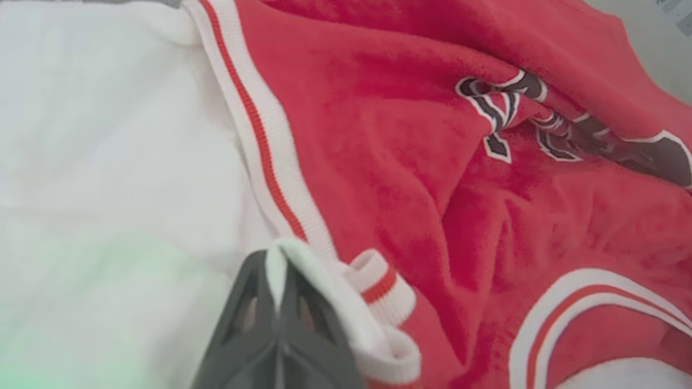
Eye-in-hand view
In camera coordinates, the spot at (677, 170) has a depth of 22.3 cm.
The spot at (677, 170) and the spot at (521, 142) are 6.8 cm apart.
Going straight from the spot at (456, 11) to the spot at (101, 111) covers 12.0 cm.
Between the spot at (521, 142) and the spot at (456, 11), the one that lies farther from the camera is the spot at (521, 142).
